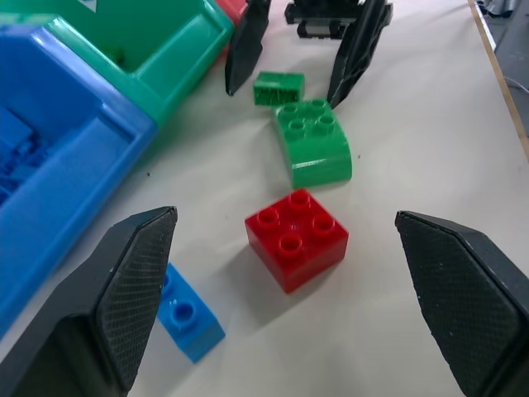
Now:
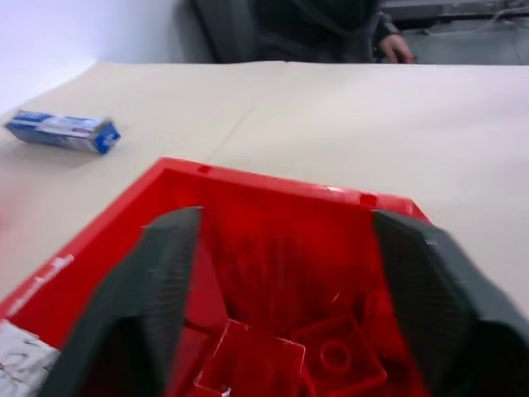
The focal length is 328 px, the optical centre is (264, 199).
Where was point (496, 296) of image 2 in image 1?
on the gripper
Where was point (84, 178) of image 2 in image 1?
out of view
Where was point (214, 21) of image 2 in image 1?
out of view
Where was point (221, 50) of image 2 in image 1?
out of view
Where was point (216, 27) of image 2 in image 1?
out of view
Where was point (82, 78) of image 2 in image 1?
out of view
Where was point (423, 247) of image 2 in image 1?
on the gripper
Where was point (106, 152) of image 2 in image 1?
out of view
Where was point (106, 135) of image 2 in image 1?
out of view
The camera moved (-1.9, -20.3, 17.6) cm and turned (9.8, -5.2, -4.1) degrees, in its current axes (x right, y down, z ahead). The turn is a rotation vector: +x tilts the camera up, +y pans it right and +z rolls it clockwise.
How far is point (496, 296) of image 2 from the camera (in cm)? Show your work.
In image 1: it moves with the camera, so can't triangulate
Estimated depth ≈ 6.1 cm
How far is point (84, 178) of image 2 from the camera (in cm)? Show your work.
In image 1: out of view, so can't triangulate
Estimated depth ≈ 35.4 cm
